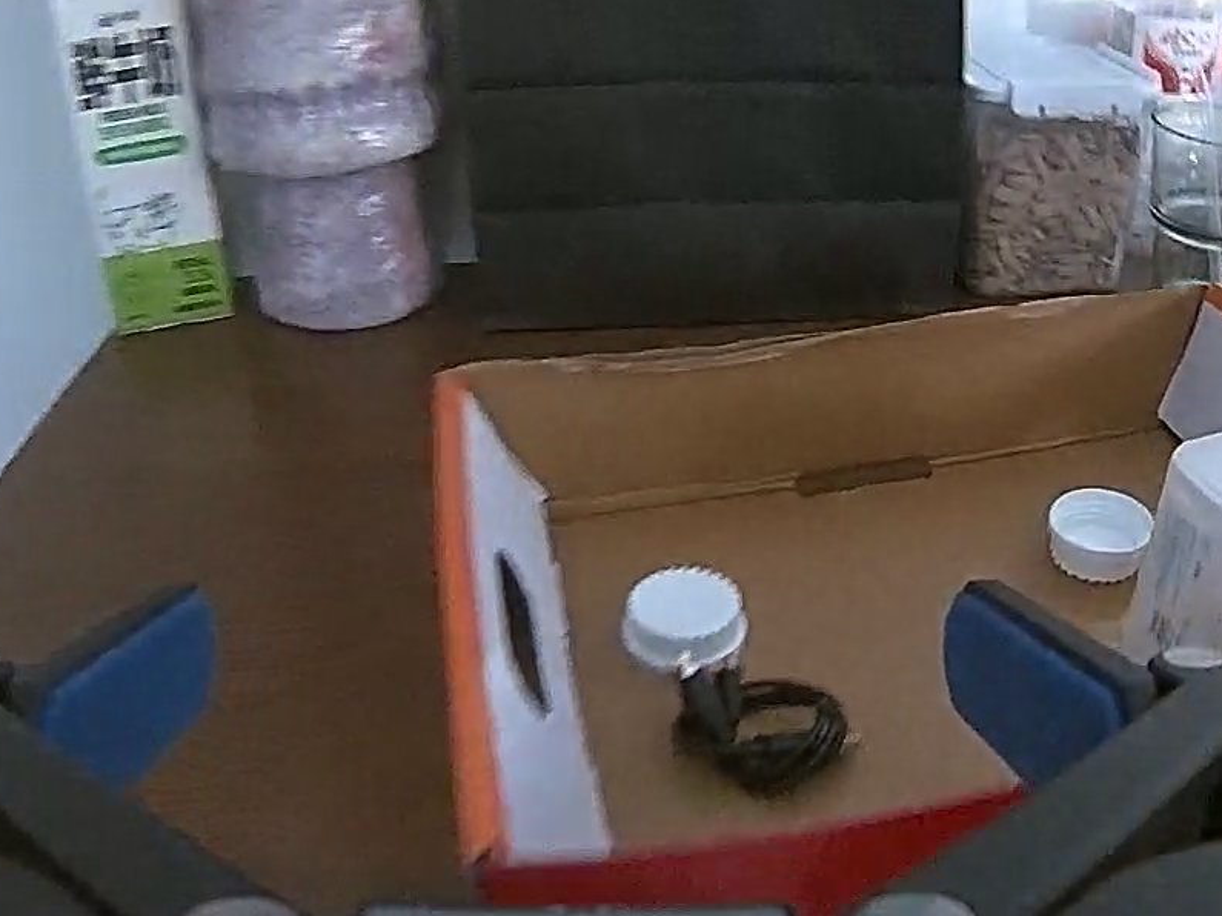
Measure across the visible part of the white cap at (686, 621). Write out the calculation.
Actual size ~ 4.0 cm
Edge pixels: (623, 621), (746, 621)
Size in the image = 746 - 623 = 123 px
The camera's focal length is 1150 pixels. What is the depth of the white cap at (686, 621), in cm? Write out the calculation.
Depth = focal length * actual size / size in the image = 1150 * 4.0 / 123 = 37.4 cm
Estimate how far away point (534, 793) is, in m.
0.265
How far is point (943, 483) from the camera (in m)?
0.450
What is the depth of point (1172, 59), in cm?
59.1
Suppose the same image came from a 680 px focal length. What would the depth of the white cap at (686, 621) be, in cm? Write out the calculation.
Depth = focal length * actual size / size in the image = 680 * 4.0 / 123 = 22.1 cm
